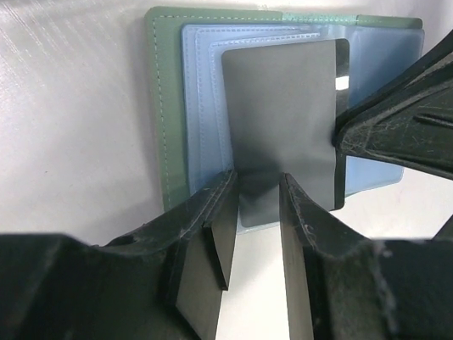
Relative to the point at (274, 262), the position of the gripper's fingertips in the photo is higher.
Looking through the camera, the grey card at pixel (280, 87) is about 147 mm away.
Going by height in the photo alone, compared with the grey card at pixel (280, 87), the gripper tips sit lower.
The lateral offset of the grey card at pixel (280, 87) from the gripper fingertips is 12 mm to the right.
